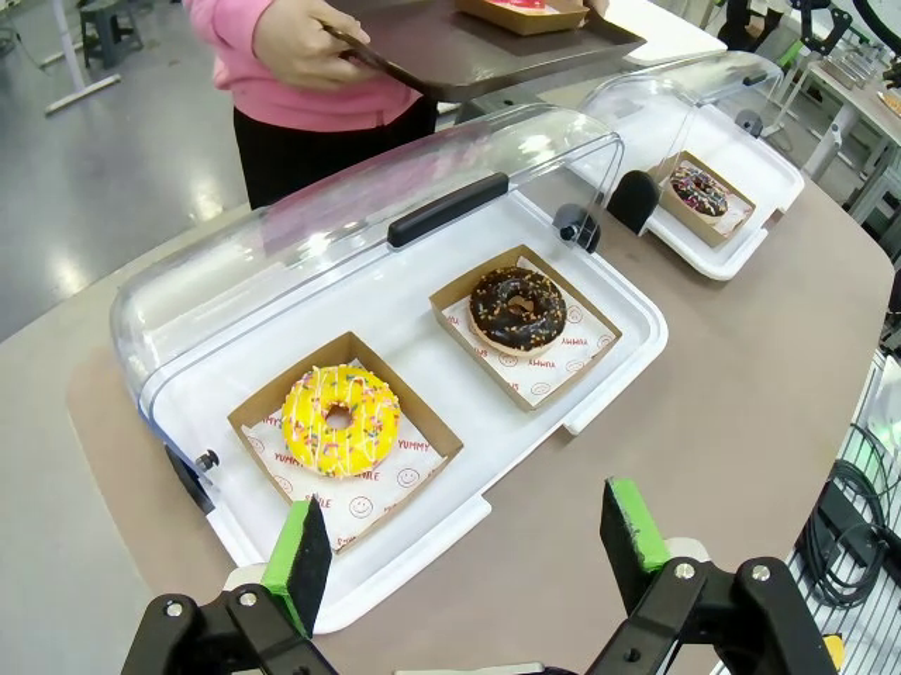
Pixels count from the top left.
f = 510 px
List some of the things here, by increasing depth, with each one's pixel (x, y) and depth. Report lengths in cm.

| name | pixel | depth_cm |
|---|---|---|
| white display case | [206, 326] | 25.5 |
| yellow frosted donut | [373, 407] | 39.5 |
| brown cardboard tray | [344, 349] | 43.5 |
| chocolate frosted donut | [514, 310] | 47.6 |
| brown cardboard tray | [670, 201] | 61.3 |
| chocolate frosted donut | [694, 187] | 62.0 |
| white display case | [711, 108] | 81.5 |
| gray stool | [111, 41] | 224.9 |

